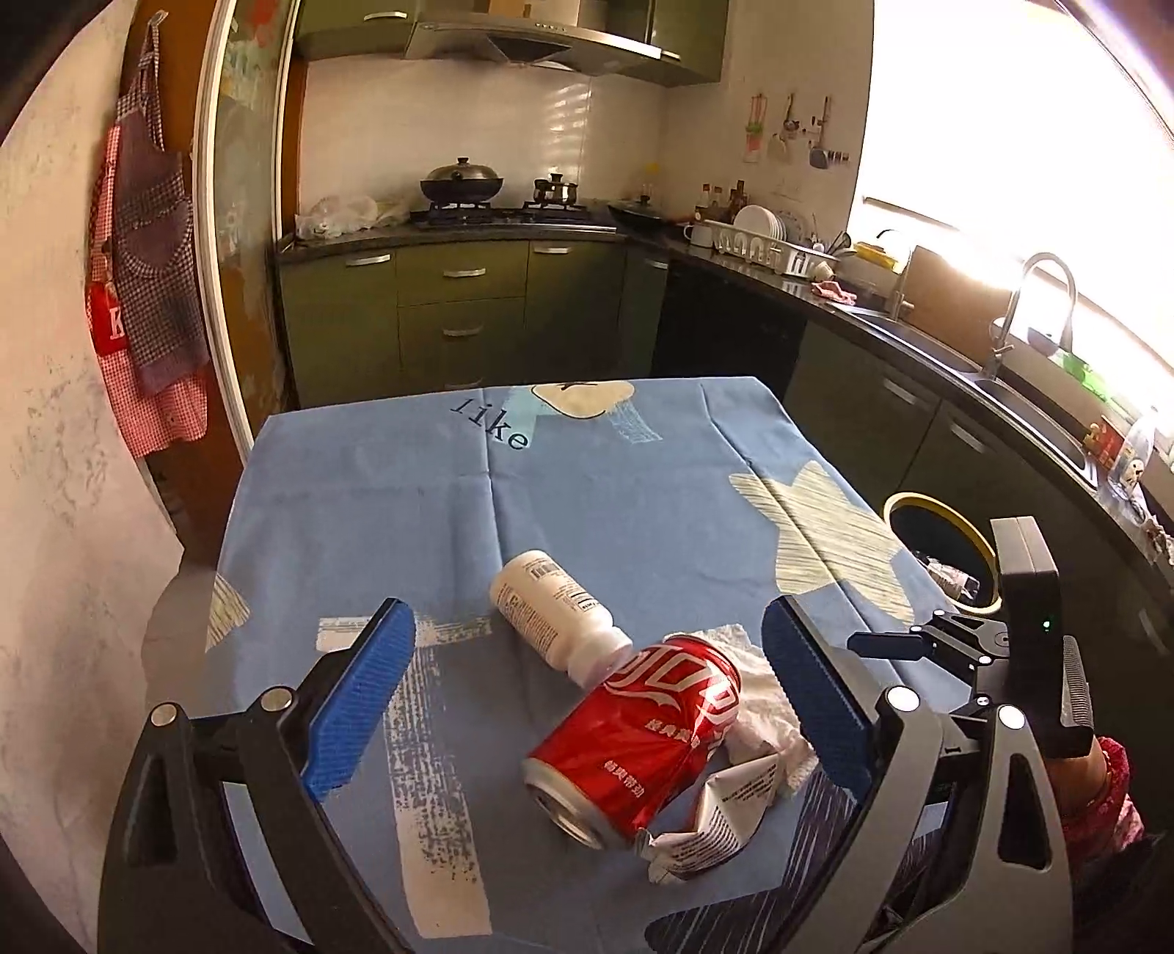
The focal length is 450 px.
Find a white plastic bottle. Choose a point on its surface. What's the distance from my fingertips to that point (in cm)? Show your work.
Where the fingertips would meet: at (581, 601), depth: about 13.1 cm
White plastic bottle: at (558, 613), depth: about 23.9 cm
Ahead = object depth - fingertip depth = 23.9 - 13.1 = 10.8 cm
Right of the fingertips: about -1.3 cm
Down from the fingertips: about 3.6 cm
Straight-line distance = sqrt(ahead^2 + right^2 + down^2) = sqrt(10.8^2 + (-1.3)^2 + 3.6^2) = 11.5 cm
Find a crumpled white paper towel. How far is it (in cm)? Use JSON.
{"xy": [764, 705], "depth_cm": 22.6}
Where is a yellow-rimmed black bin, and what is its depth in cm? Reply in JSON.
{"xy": [947, 551], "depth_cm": 52.3}
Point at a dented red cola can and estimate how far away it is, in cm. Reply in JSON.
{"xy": [639, 742], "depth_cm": 17.0}
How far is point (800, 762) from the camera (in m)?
0.187
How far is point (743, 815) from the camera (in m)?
0.156
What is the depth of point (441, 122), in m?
1.372
